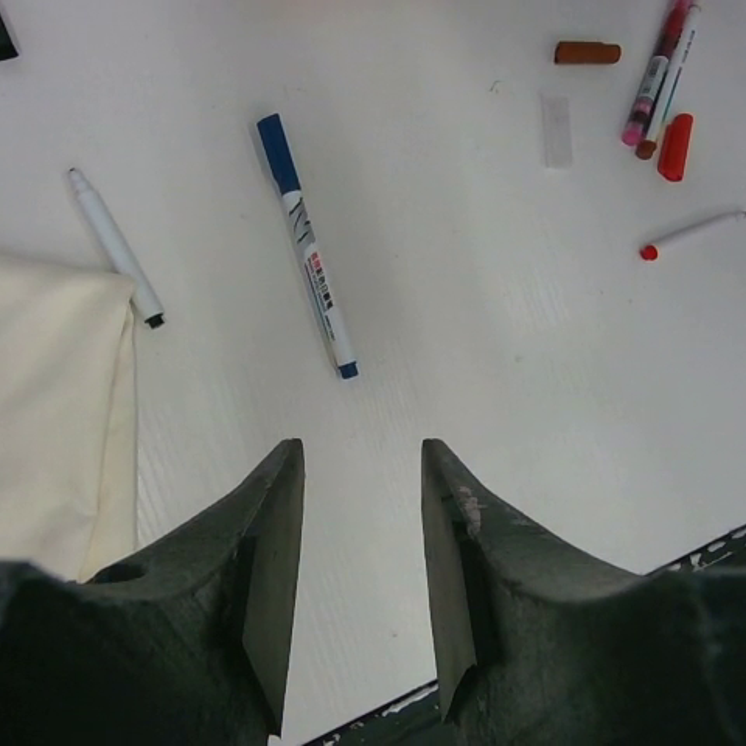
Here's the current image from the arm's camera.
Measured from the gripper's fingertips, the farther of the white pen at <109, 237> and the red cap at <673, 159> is the red cap.
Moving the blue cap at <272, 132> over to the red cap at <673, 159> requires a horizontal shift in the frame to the right.
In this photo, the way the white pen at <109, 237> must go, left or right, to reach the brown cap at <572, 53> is right.
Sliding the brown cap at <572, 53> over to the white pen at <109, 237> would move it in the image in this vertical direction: down.
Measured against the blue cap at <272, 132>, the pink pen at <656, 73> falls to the right in the image.
